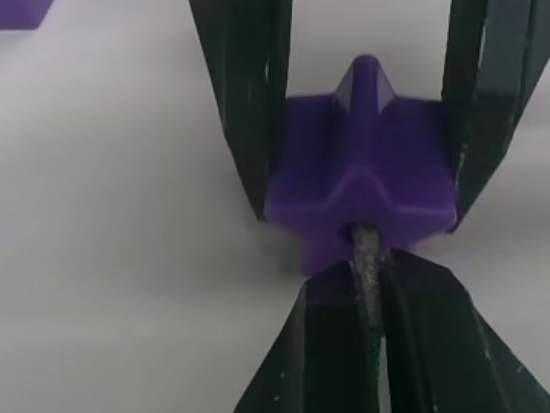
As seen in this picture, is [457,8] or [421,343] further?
[457,8]

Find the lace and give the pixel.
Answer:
(364, 267)

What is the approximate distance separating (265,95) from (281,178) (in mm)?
14

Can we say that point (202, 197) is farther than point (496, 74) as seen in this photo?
Yes

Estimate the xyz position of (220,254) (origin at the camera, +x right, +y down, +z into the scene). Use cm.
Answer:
(-1.0, 0.9, 11.6)

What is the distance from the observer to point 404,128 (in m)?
0.107

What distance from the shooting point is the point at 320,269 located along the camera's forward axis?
0.107 meters

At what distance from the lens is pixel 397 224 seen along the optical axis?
97 mm

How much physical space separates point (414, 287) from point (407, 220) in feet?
0.069

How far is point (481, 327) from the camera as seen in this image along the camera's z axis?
70 mm

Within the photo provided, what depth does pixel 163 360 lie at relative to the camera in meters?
0.104

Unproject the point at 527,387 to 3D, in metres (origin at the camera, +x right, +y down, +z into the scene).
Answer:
(0.028, 0.020, 0.064)

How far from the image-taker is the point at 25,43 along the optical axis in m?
0.169

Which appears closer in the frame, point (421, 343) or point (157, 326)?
point (421, 343)

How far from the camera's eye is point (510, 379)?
65 mm

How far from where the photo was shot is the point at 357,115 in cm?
10.0

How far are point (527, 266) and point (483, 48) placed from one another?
0.041 m

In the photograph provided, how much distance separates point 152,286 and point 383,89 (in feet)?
0.183
